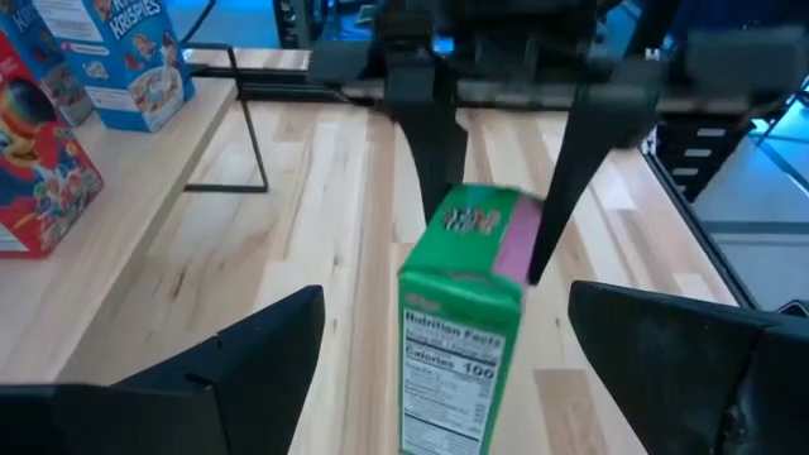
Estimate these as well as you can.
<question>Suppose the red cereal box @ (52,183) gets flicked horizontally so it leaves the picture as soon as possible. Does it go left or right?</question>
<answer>Left.</answer>
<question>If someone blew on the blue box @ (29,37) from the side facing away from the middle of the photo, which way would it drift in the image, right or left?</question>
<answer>Right.</answer>
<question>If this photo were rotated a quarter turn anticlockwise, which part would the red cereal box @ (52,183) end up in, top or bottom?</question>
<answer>Bottom.</answer>
